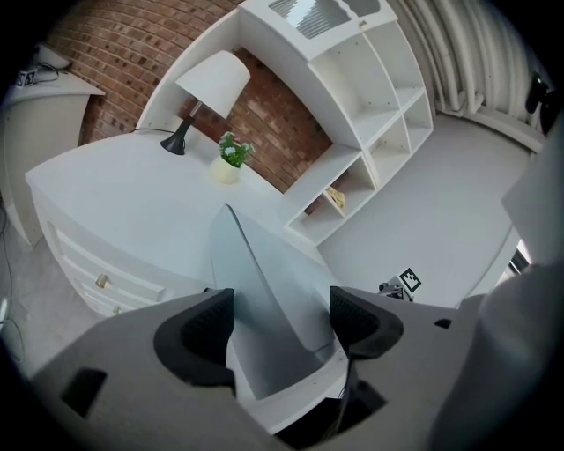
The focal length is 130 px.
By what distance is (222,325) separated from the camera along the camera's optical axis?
0.209ft

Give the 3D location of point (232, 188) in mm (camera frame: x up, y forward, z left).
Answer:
(144, 514, 205)

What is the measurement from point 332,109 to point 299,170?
1.385 feet

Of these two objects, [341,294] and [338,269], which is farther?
[338,269]

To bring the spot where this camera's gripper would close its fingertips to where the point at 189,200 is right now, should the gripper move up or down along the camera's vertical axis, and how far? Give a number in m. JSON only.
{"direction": "up", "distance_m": 0.112}

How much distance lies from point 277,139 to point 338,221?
580mm

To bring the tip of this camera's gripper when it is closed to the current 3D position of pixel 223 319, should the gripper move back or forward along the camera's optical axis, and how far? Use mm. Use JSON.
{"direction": "back", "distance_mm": 44}

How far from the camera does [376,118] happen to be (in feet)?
1.538

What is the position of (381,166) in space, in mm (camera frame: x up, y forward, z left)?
(360, 673, -610)

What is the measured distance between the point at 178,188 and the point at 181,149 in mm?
221

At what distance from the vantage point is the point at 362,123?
0.523 metres

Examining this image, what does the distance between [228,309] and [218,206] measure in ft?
1.132

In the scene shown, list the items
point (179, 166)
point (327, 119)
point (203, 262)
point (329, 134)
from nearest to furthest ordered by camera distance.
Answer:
point (203, 262) < point (179, 166) < point (327, 119) < point (329, 134)

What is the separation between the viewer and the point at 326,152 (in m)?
0.659

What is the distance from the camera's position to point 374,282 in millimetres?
738

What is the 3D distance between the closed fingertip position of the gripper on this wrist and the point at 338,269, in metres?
0.990

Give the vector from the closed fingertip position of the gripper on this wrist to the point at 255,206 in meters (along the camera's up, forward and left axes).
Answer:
(0.129, 0.450, 0.125)

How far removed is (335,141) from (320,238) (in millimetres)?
563

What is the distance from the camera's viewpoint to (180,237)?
21.0 centimetres

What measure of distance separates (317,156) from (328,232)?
0.478 metres

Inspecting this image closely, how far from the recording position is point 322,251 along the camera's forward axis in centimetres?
112.2

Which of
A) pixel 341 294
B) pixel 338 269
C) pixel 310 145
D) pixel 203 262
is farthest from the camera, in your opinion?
pixel 338 269

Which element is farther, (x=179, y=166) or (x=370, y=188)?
(x=370, y=188)

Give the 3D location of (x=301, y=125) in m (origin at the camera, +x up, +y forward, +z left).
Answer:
(0.546, 0.633, -0.107)

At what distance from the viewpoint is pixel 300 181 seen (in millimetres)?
712

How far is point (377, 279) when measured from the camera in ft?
2.396

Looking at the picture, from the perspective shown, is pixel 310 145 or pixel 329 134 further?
pixel 310 145
